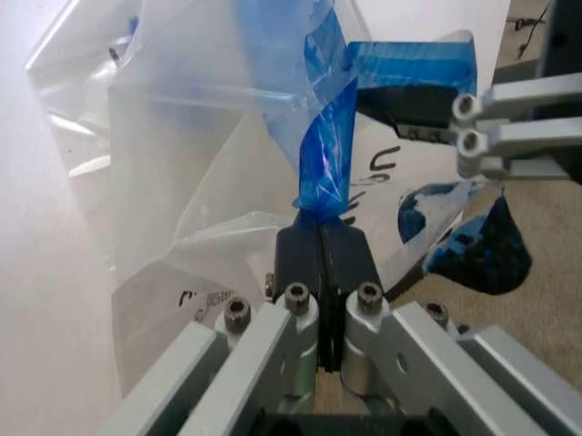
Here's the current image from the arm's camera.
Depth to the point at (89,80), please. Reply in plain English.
Estimated at 9.6 inches.
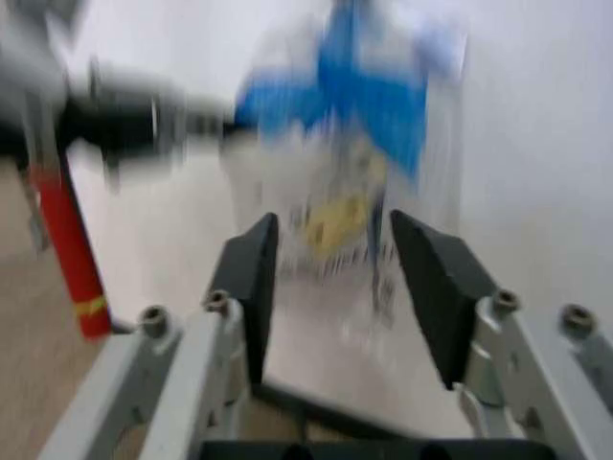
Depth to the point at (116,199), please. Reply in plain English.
Estimated at 29.1 inches.
